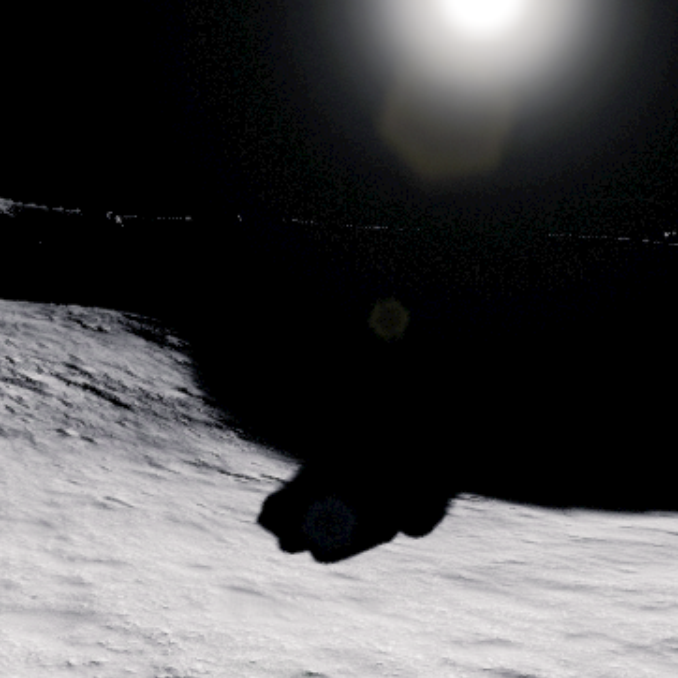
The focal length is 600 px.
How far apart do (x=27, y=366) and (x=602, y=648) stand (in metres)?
23.9

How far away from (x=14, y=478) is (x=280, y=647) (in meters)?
8.94

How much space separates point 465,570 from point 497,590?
1.23 meters

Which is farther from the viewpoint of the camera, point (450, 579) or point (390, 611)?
point (450, 579)

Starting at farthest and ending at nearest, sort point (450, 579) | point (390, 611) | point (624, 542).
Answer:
point (624, 542)
point (450, 579)
point (390, 611)

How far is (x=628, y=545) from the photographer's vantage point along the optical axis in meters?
13.7

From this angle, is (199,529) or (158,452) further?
(158,452)

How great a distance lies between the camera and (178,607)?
24.9 feet

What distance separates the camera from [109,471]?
1534 cm

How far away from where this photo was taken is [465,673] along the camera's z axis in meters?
6.31

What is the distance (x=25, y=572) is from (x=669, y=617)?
965 cm

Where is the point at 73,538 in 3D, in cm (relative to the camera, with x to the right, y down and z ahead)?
(-449, 348, 1005)

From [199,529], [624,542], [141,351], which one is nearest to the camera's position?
[199,529]

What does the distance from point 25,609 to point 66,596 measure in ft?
2.01

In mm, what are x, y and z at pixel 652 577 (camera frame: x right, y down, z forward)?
(6229, 4799, 11139)

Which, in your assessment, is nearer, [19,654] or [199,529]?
[19,654]

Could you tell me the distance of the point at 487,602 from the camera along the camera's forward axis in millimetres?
9294

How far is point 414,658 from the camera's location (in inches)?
263

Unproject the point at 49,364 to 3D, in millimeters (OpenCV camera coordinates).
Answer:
(-12217, 1337, 25990)

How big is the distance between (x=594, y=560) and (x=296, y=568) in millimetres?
6665

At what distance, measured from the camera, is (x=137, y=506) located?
12.6 meters

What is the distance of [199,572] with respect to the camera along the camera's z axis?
918 cm

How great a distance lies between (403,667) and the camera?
6352 mm
